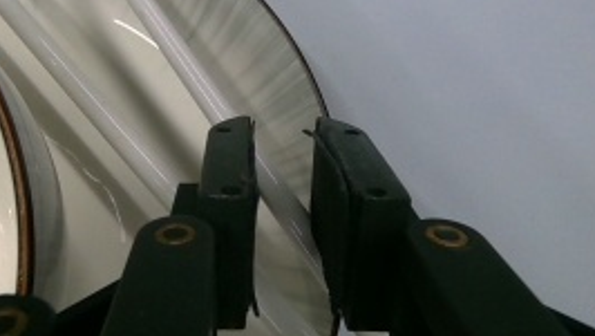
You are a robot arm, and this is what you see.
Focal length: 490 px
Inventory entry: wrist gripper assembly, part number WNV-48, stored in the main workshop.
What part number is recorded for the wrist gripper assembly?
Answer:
WNV-48
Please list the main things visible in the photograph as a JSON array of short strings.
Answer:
["gripper jaws", "pale rods", "plate with a dark rim", "part of another rimmed dish", "plain pale surface"]
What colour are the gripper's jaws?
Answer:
Black
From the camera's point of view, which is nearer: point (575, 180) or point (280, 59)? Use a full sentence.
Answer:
Out of point (575, 180) and point (280, 59), closest to the camera is point (280, 59).
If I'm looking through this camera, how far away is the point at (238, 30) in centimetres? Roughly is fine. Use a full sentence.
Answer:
In camera coordinates, the point at (238, 30) has a depth of 13 cm.
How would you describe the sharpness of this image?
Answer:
Somewhat soft and grainy
